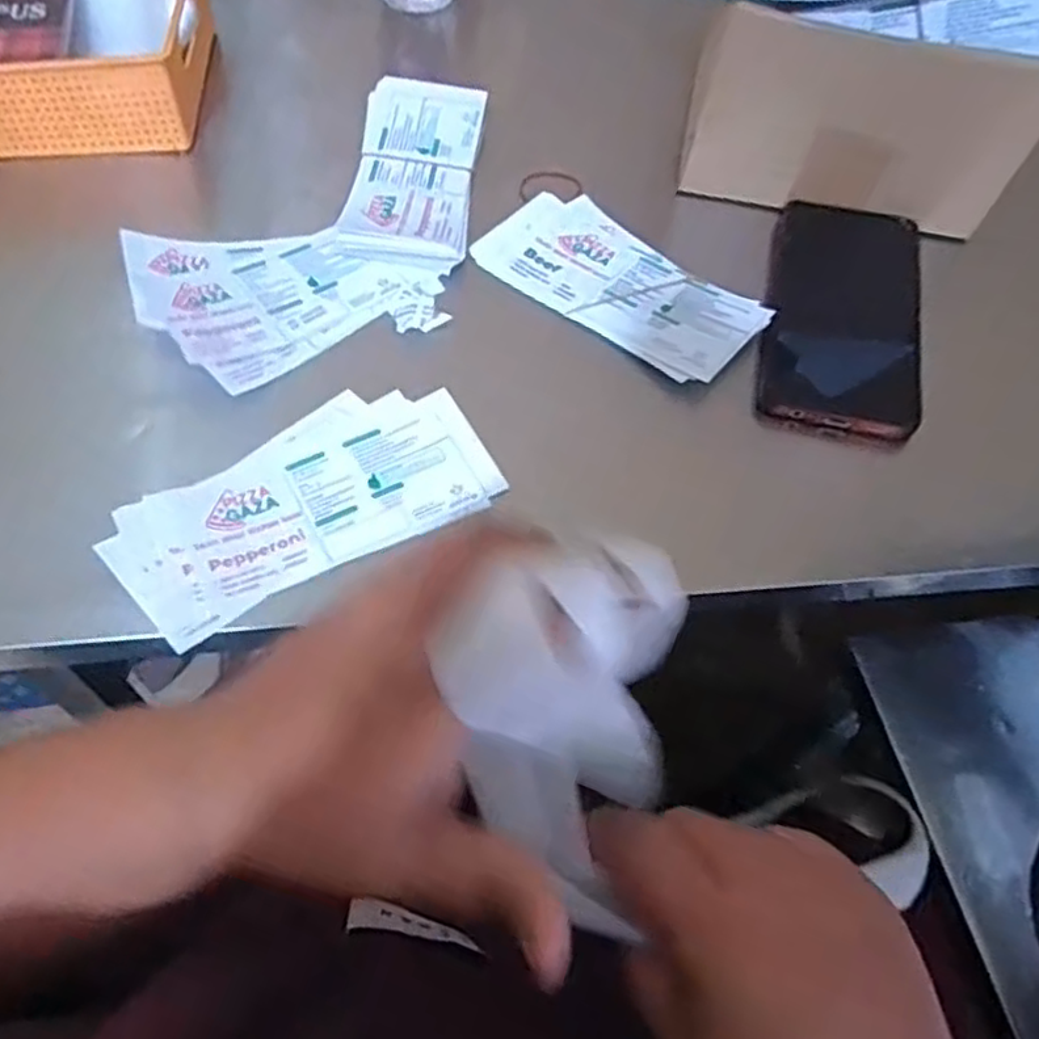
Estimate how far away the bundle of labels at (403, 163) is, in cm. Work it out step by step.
Edges: (424, 81), (399, 262)
True size ~ 11.2 cm
Size in pixels = sqrt((424 - 399)**2 + (262 - 81)**2) = 183 px
Focal length ~ 820 px
Distance from the camera = focal length * true size / size in pixels = 820 * 11.2 / 183 = 50.2 cm
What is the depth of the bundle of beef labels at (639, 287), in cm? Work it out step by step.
Edges: (506, 218), (734, 359)
True size ~ 15.2 cm
Size in pixels = sqrt((734 - 506)**2 + (359 - 218)**2) = 268 px
Distance from the camera = focal length * true size / size in pixels = 820 * 15.2 / 268 = 46.5 cm
